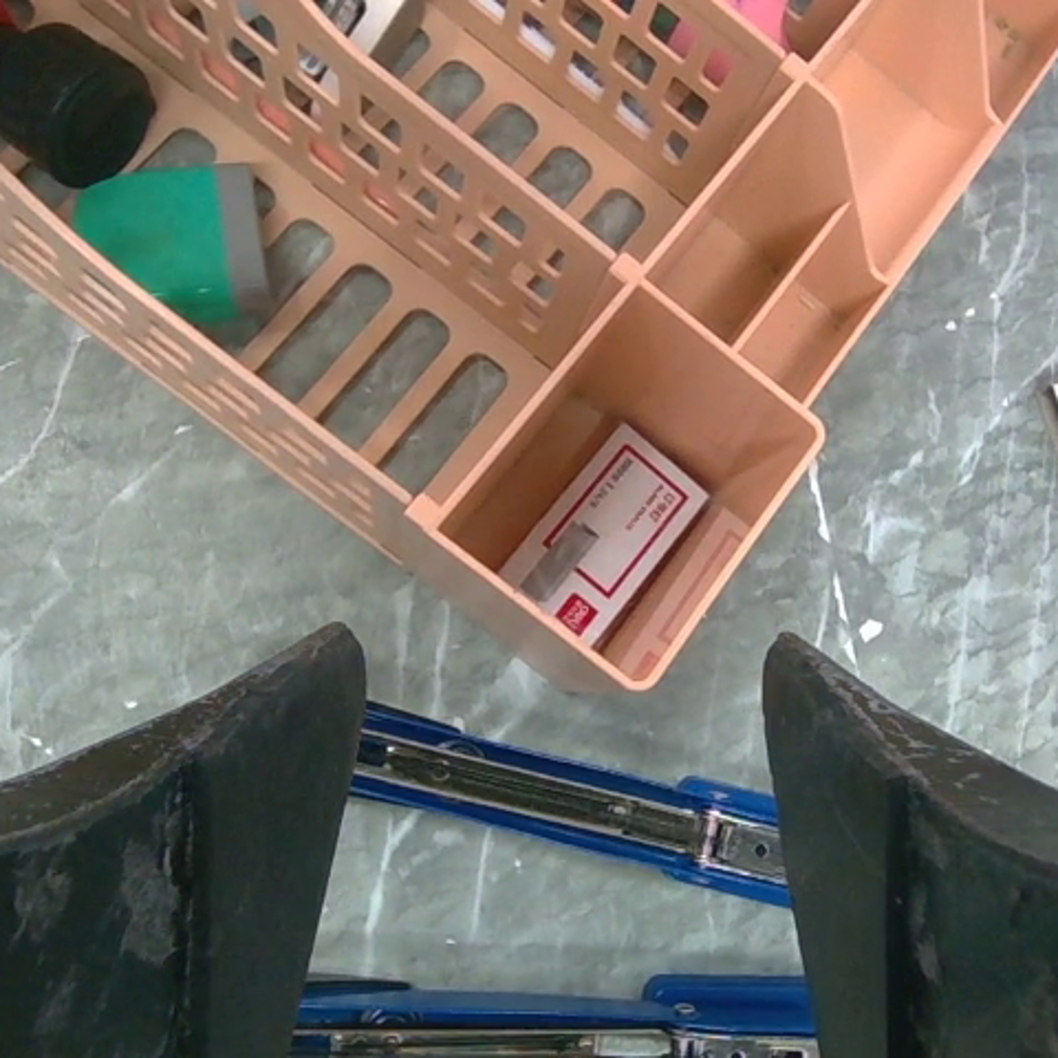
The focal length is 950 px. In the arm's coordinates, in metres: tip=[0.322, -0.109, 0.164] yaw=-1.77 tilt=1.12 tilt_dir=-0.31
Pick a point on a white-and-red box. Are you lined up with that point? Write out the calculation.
White-and-red box: at (611, 527)
Spot straight below the gripper: (473, 693)
Gap right in the image ≈ 0.040 m
Gap up in the image ≈ 0.052 m
Image right, in the arm's axes = (cos(yaw), sin(yaw)) = (cos(-1.77), sin(-1.77)) = (-0.198, -0.980)
Image up, in the arm's axes = (-sin(yaw), cos(yaw)) = (0.980, -0.198)
Move = gap right × image right + gap up × image up = 0.040 × (-0.198, -0.980) + 0.052 × (0.980, -0.198) = (0.043, -0.049) m
New position = tip + move = (0.322, -0.109) + (0.043, -0.049) = (0.365, -0.158) m
Length of the move = √(0.043² + (-0.049)²) = 0.065 m
Lined up (within 0.02 m)? 0.065 ≥ 0.02, so no
